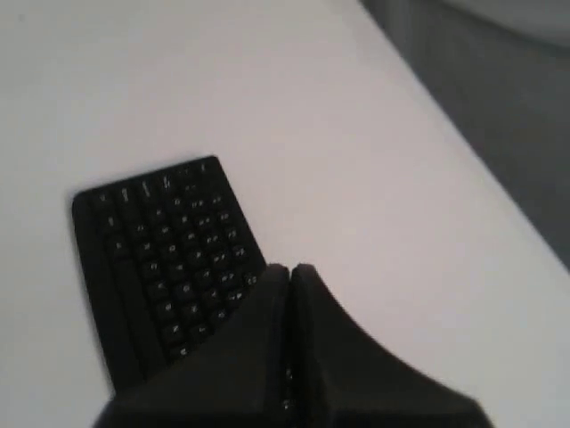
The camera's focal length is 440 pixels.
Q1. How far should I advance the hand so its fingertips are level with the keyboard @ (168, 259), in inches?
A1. 9.6 inches in the pointing direction.

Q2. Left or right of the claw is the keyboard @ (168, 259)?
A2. Pretty sure it's left.

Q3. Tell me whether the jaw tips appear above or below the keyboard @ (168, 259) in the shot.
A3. The jaw tips appear below the keyboard @ (168, 259) in the shot.

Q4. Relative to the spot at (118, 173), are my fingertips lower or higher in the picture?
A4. The fingertips are lower in the picture.

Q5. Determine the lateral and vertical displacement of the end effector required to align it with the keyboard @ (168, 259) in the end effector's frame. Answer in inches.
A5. Shift 4.0 inches to the left and 4.5 inches down.

